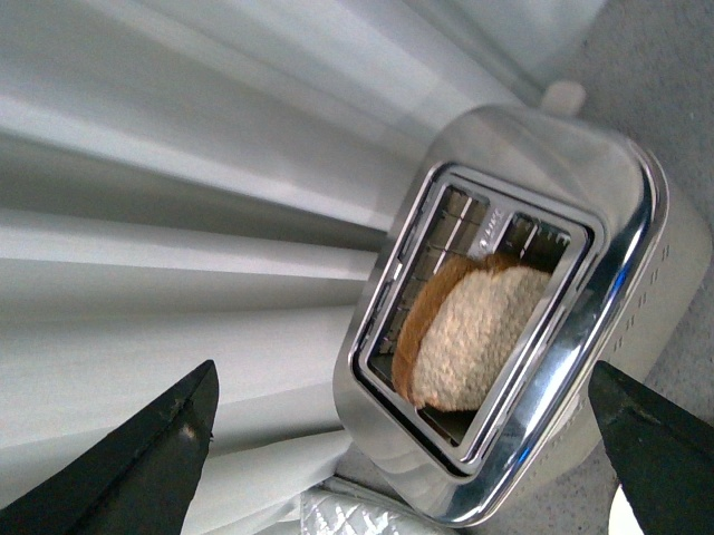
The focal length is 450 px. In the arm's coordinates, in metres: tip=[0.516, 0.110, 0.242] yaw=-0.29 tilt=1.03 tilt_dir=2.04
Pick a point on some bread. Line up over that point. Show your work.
Bread: pixel (470, 314)
Where the gripper would land: (629, 359)
Error right in the image ≈ -0.071 m
Error up in the image ≈ 0.022 m
Image right, in the arm's axes = (cos(yaw), sin(yaw)) = (cos(-0.29), sin(-0.29)) = (0.958, -0.286)
Image up, in the arm's axes = (-sin(yaw), cos(yaw)) = (0.286, 0.958)
Move = error right × image right + error up × image up = -0.071 × (0.958, -0.286) + 0.022 × (0.286, 0.958) = (-0.062, 0.041) m
Target = tip + move = (0.516, 0.110) + (-0.062, 0.041) = (0.454, 0.151) m
Length of the move = √((-0.062)² + 0.041²) = 0.074 m
Lined up before moving (within 0.02 m)? 0.074 ≥ 0.02, so no
